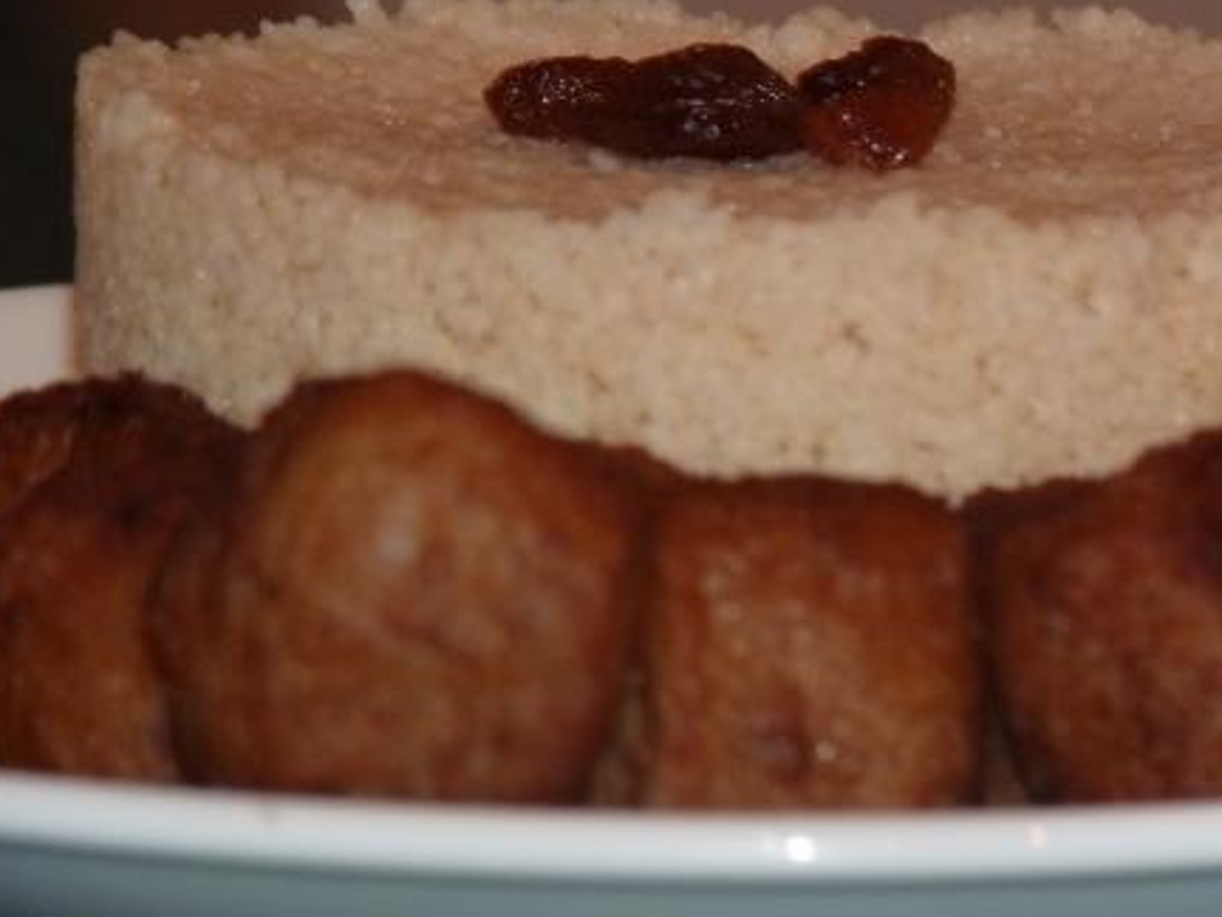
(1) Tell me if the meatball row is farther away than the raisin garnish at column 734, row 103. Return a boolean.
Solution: False
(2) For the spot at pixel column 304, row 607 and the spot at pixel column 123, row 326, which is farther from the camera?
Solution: The spot at pixel column 123, row 326.
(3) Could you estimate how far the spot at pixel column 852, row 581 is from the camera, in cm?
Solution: 29.4 cm.
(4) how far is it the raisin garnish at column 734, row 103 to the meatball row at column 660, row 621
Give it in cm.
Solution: 7.2 cm.
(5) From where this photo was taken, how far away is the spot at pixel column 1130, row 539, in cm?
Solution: 29.4 cm.
